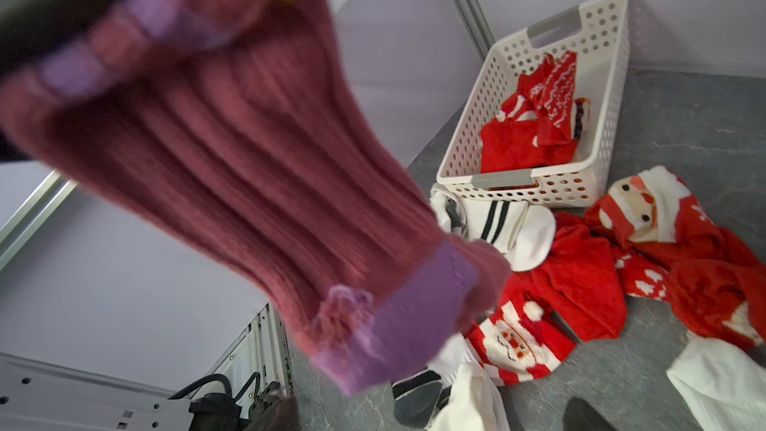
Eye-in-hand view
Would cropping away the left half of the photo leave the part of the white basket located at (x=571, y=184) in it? Yes
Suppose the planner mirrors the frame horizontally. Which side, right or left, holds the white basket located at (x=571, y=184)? Left
